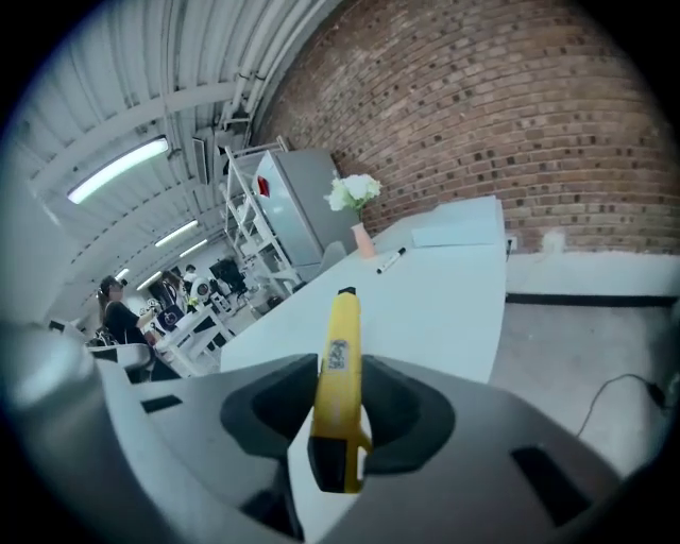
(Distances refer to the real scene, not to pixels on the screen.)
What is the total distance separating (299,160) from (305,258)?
752 millimetres

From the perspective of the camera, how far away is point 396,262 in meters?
0.471

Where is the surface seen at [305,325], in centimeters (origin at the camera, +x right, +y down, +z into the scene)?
(-9.1, 13.0, 39.2)

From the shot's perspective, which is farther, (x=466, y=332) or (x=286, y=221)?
(x=286, y=221)

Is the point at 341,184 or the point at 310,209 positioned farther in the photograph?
the point at 310,209

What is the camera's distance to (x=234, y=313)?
3593mm

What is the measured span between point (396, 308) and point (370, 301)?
0.076m

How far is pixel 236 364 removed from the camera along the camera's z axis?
1.151 ft

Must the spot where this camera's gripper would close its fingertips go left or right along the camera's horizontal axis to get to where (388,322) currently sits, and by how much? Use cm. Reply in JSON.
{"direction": "right", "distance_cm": 9.3}

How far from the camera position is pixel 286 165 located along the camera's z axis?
94.3cm

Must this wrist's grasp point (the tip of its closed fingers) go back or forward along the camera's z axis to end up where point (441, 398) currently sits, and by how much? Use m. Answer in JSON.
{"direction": "back", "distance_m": 0.055}

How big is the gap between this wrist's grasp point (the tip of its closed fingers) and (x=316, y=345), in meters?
0.227

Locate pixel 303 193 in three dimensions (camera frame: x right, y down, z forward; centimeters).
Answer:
(-26.3, -55.7, 103.6)

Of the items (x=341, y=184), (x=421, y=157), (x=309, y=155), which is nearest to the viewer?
(x=341, y=184)

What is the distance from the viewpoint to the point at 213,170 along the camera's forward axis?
201.0 centimetres

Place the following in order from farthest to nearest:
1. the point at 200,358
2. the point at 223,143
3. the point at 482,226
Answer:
the point at 200,358
the point at 223,143
the point at 482,226

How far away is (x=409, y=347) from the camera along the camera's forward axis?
215 millimetres

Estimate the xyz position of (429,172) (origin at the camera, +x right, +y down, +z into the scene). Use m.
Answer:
(0.571, -0.656, 0.864)

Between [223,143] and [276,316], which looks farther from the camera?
[223,143]

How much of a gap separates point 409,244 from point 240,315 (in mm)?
3919

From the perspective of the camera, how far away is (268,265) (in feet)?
7.269

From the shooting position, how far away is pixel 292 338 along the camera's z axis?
0.367m

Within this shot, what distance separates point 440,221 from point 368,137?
1.006 metres

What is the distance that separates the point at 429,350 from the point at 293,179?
3.867 feet

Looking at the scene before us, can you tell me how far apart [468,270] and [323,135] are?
157.3 centimetres

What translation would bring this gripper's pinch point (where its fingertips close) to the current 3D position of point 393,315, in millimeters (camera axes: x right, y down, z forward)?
(106, 24, 184)

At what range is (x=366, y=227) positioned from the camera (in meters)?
1.483
